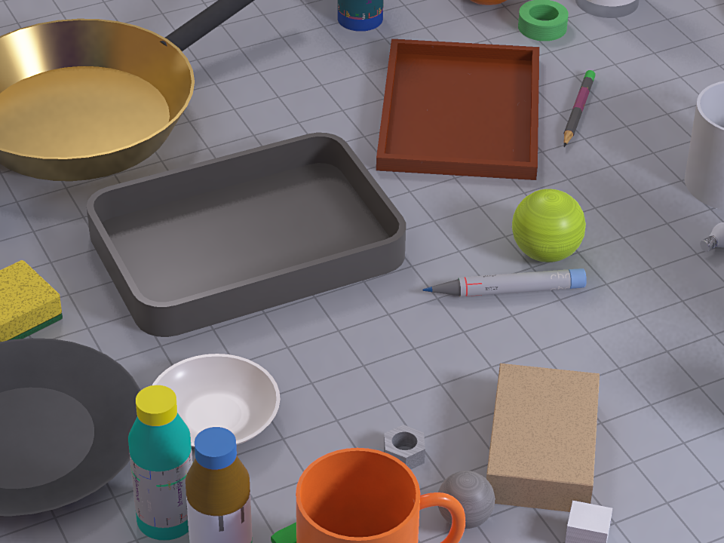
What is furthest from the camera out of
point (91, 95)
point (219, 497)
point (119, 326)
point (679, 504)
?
point (91, 95)

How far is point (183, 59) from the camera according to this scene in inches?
71.87

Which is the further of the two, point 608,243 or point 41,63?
point 41,63

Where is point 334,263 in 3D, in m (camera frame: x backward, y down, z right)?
(-1.610, -0.007, -0.024)

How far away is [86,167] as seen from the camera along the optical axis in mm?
1720

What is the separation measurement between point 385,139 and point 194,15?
0.318 metres

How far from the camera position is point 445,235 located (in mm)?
1689

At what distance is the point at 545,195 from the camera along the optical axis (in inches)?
64.15

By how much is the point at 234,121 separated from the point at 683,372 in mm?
538

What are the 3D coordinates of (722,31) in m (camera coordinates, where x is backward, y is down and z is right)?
(-1.956, -0.259, 0.388)

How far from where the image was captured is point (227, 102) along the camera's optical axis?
1.846 meters

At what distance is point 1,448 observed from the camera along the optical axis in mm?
1471

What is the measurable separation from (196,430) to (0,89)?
0.530 meters

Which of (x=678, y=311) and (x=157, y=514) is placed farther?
(x=678, y=311)

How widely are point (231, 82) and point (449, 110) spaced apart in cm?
22.8

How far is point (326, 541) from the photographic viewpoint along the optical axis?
1281mm

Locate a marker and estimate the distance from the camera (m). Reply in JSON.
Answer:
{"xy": [513, 283], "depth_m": 1.617}

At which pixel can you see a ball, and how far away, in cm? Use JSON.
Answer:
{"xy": [548, 225], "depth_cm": 161.6}

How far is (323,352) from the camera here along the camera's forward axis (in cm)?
156.7
